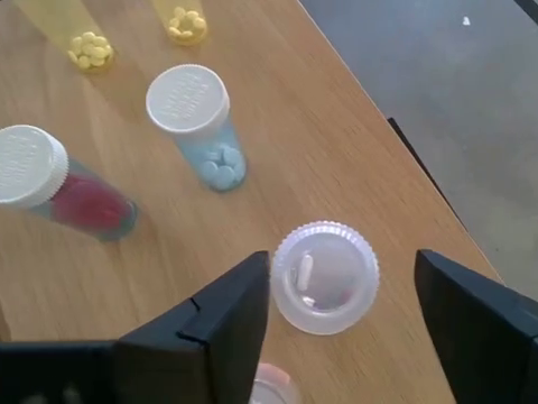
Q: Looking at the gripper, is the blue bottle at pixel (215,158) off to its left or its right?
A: left
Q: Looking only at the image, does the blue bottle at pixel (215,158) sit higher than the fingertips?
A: yes
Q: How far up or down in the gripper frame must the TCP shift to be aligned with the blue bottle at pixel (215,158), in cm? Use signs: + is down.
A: -2.2
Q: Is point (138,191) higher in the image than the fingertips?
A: yes
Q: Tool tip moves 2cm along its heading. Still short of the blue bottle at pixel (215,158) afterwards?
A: yes
